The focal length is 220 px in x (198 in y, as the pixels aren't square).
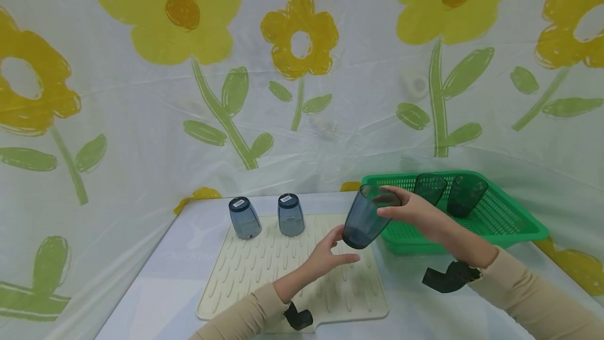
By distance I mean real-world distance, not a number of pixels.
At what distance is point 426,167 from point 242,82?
63.5cm

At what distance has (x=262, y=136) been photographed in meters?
0.672

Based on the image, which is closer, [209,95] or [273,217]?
[209,95]

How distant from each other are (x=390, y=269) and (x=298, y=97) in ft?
1.757

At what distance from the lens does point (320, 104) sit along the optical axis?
0.618 m

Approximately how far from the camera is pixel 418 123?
0.663 meters

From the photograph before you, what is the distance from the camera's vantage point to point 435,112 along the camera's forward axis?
643 mm

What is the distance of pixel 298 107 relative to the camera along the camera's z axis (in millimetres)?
623

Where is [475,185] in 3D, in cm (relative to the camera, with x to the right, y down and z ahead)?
(46.8, 4.8, 60.4)

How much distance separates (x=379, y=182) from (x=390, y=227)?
0.739ft

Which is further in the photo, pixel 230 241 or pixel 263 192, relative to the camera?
pixel 263 192

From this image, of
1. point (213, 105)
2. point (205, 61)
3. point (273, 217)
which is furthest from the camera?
point (273, 217)

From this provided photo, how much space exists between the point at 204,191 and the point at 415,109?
0.736m

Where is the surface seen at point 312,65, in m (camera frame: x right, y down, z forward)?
(0.023, -0.297, 0.569)

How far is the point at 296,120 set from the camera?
645mm

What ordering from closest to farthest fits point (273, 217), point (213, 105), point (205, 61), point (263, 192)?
point (205, 61) < point (213, 105) < point (273, 217) < point (263, 192)

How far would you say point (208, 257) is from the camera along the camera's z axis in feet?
1.901

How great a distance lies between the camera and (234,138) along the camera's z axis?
2.192 ft

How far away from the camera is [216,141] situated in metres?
0.665

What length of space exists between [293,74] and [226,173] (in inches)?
15.70

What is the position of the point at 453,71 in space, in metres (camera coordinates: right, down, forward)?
(0.396, -0.286, 0.583)

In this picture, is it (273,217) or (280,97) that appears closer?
(280,97)

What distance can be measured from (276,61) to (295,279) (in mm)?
550
